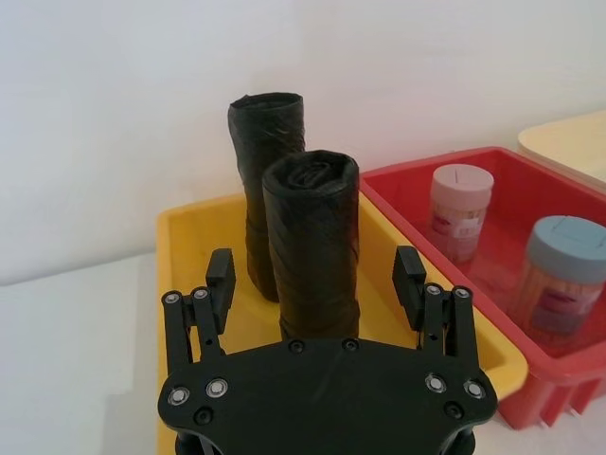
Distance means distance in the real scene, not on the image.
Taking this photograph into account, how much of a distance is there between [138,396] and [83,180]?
0.668ft

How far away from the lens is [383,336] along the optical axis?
30.0cm

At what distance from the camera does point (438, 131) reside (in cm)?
43.4

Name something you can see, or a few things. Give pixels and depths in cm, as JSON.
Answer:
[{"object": "garbage bag", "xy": [311, 223], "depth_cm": 16.2}, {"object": "plain black roll", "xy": [267, 141], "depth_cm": 24.5}]

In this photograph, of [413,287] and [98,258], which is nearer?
[413,287]

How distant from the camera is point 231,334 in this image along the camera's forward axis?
0.310 m

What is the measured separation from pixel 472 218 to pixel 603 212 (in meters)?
0.108

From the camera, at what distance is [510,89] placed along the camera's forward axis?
43.7cm

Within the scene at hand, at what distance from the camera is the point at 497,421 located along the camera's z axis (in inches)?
9.46

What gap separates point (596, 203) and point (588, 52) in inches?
9.31

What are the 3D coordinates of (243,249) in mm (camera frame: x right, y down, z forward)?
(-60, 22, 384)

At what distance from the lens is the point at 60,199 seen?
1.154 ft

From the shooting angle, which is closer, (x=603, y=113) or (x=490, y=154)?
(x=490, y=154)

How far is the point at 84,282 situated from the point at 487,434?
1.220 ft

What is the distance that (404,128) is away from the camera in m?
0.415

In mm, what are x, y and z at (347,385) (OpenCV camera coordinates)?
(13, 44, 104)

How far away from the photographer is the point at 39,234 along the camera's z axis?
36.6 cm

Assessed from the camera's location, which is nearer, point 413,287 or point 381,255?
point 413,287
